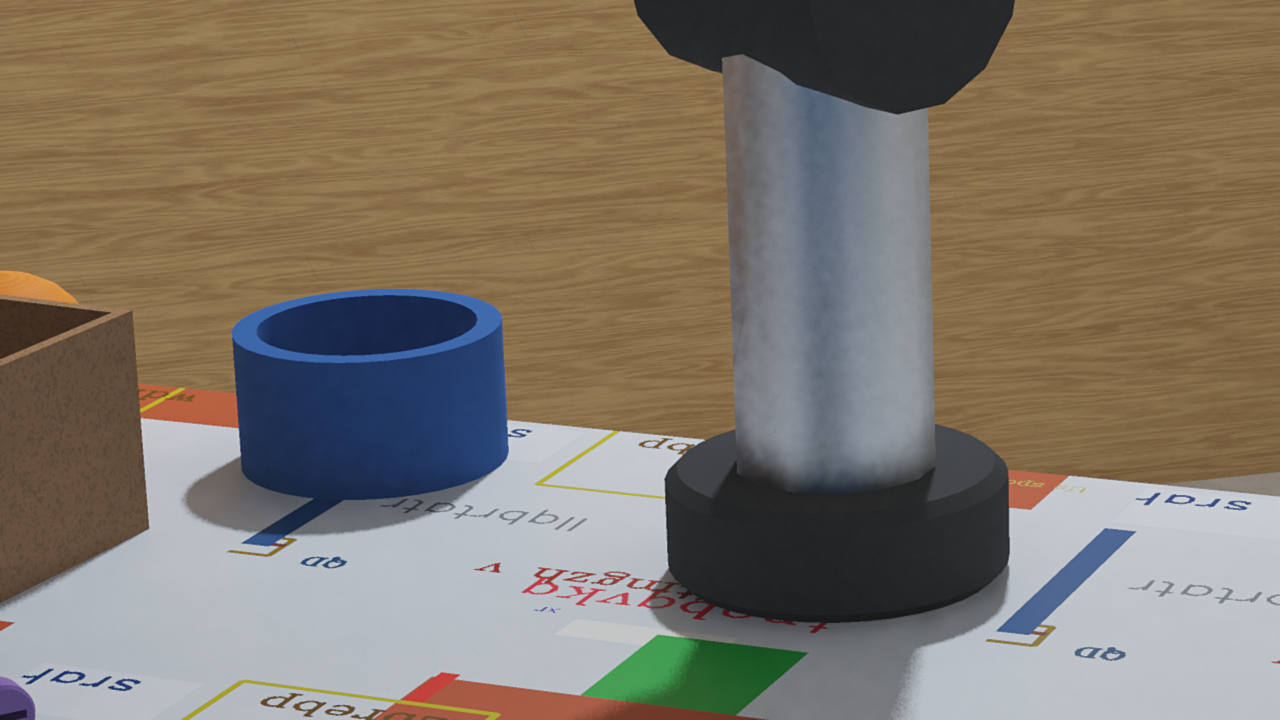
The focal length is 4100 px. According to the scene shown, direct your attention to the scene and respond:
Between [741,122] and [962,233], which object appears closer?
[741,122]

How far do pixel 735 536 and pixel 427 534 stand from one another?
0.453 feet

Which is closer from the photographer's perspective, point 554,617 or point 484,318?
point 554,617

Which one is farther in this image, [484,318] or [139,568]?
[484,318]

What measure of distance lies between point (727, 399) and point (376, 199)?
430mm

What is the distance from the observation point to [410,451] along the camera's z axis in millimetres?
1374

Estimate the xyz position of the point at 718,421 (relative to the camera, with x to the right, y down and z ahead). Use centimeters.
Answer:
(8.1, 6.4, 425.5)

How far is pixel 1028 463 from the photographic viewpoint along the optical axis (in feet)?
14.244

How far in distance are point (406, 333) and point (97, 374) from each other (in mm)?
155

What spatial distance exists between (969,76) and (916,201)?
43 mm

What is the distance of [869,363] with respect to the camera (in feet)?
4.068

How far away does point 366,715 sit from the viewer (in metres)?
1.183

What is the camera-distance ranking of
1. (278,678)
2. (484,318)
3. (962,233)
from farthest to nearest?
(962,233) > (484,318) > (278,678)

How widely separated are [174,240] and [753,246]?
2887 millimetres

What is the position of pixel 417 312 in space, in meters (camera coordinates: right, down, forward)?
(-0.078, -0.017, 1.442)

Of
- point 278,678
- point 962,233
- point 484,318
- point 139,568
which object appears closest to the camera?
point 278,678

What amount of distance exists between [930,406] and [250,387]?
0.253 meters

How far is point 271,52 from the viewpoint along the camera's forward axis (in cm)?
405.1

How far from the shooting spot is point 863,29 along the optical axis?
1192mm

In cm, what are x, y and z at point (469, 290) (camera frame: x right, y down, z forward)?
(-17.3, -7.0, 416.0)

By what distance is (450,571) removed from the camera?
1.302 metres

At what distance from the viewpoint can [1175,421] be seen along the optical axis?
436.5 centimetres

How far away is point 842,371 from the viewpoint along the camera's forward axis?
123.9 cm
